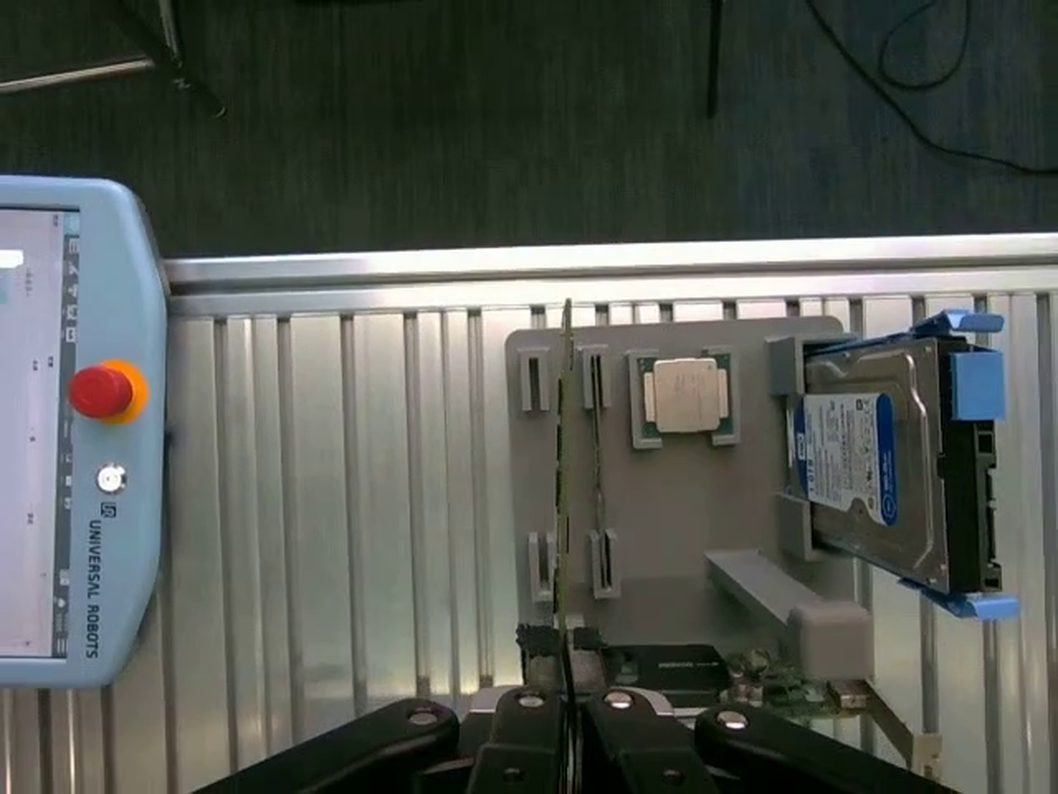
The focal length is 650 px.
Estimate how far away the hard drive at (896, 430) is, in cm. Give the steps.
Physical size ≈ 10.2 cm
Opposite edges: (895, 572), (897, 337)
Size in the image = √((897 - 895)² + (572 - 337)²) = 235 px
Distance from the camera = focal length × physical size / size in the image = 650 × 10.2 / 235 = 28.2 cm
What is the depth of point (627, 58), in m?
1.267
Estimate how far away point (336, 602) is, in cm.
40.4
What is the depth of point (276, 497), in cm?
40.4
